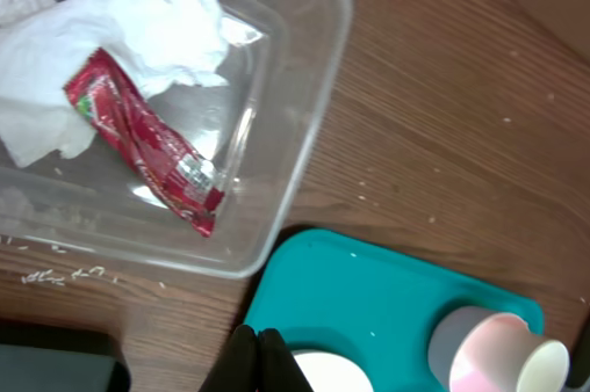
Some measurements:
Operator: Could you figure out which of the teal tray and the red wrapper is farther away? Use a full sentence.
Robot: Seen from the camera, of the teal tray and the red wrapper the further one is the teal tray.
Operator: The red wrapper — how wide is it in reality? Use a full sentence.
Robot: The red wrapper has a width of 4.0 centimetres.
Operator: how long is the red wrapper actually, not in the image
Use a full sentence.
Robot: Lengthwise, the red wrapper comes in at around 13.0 centimetres.
Operator: Length of the straight line joining the red wrapper at [180, 175] and the teal tray at [355, 300]? Use a full sentence.
Robot: The segment joining the red wrapper at [180, 175] and the teal tray at [355, 300] has a length of 23.4 centimetres.
